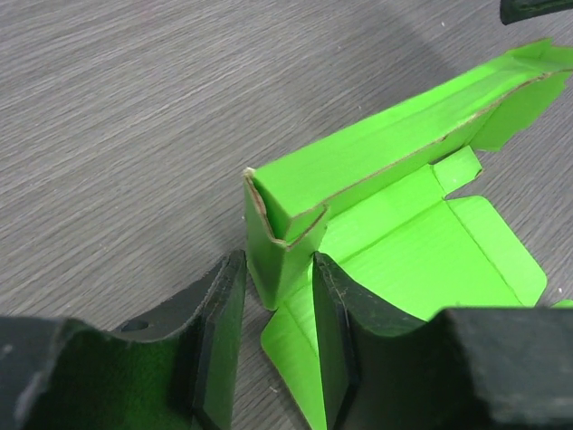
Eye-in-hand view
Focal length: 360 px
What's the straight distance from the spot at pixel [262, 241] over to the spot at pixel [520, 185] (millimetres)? 194 mm
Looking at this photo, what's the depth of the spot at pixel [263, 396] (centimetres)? 16.0 cm
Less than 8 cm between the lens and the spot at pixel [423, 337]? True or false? True
